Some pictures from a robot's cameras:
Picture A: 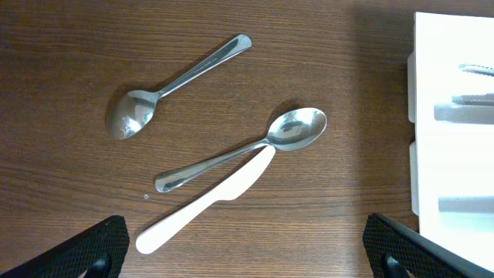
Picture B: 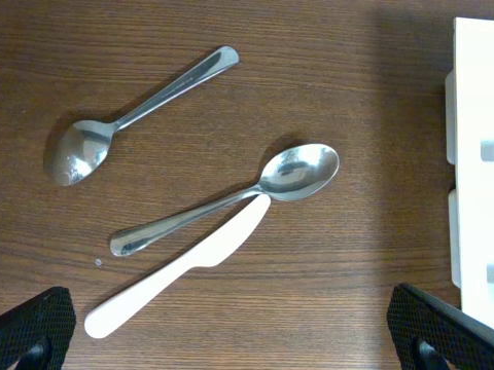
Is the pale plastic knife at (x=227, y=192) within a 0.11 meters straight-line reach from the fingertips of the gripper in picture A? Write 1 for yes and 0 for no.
0

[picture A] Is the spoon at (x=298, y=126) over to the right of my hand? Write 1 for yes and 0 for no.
1

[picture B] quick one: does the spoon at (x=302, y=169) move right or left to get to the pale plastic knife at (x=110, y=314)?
Left

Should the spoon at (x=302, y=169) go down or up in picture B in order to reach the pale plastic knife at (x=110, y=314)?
Down

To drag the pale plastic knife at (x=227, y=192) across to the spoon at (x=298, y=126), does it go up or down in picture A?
Up

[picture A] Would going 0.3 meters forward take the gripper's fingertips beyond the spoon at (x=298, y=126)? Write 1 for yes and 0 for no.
1

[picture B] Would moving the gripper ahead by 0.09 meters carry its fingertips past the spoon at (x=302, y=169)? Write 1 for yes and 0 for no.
0

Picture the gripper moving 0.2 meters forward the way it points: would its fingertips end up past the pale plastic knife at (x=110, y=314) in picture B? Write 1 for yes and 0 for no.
1

